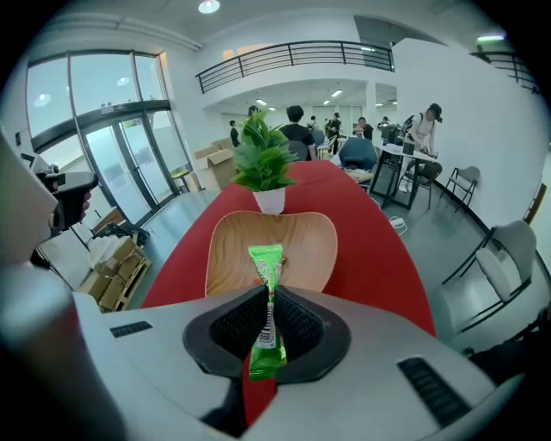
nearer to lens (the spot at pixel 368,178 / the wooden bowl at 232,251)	wooden bowl at 232,251
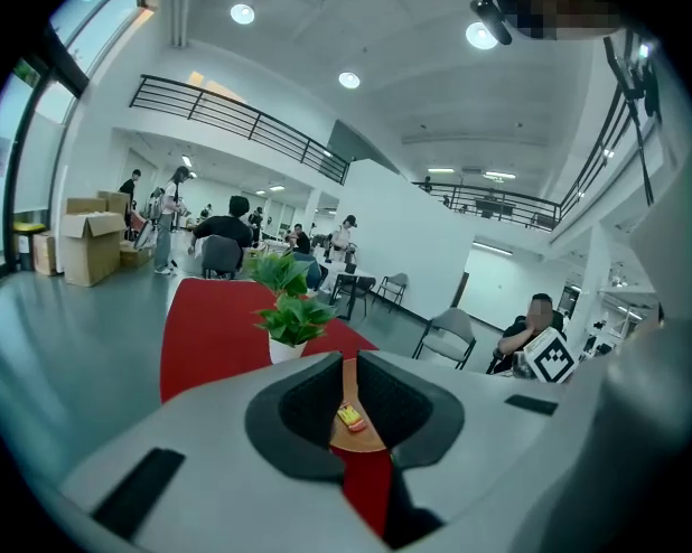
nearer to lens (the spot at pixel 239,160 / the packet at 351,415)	packet at 351,415
